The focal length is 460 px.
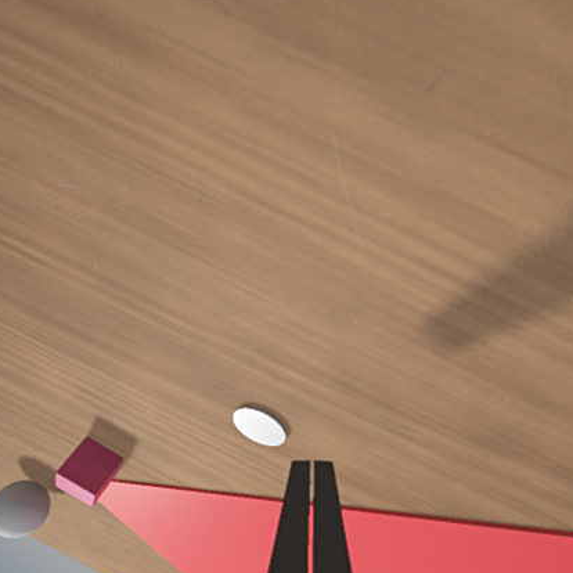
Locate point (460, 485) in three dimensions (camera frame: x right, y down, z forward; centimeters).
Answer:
(5.8, 6.6, 14.6)

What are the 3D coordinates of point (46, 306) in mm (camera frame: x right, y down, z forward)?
(-91, 8, 180)

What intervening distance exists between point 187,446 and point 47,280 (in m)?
0.094

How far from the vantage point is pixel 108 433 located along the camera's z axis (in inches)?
9.34

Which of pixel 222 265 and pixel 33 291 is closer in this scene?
pixel 222 265

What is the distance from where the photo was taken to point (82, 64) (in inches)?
4.23

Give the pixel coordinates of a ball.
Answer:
(18,508)

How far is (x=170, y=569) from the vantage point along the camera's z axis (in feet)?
1.231

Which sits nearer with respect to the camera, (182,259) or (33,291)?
(182,259)

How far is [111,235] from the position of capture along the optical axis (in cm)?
13.9

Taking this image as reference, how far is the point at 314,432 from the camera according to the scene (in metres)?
0.161

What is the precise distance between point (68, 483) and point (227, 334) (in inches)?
6.24

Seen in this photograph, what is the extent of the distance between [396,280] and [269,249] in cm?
3.3

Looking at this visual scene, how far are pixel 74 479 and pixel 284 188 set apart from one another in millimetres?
208

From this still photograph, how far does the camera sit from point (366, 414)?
143 mm

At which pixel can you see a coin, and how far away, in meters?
(260, 425), 0.168 meters

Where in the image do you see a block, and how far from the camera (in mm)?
(87, 471), 240 mm

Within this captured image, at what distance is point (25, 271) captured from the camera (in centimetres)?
17.1

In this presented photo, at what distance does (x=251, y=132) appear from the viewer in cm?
10.0
